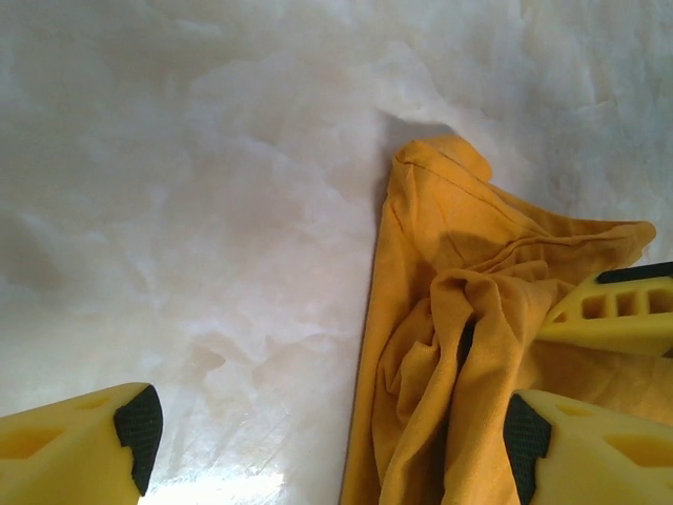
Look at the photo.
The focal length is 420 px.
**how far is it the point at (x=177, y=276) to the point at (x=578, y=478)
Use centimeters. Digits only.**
11.5

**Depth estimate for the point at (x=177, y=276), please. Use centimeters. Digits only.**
13.2

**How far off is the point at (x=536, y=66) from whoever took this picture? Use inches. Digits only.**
9.3

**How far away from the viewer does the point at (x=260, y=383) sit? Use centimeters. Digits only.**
15.0

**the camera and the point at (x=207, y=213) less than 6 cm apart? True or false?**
False.

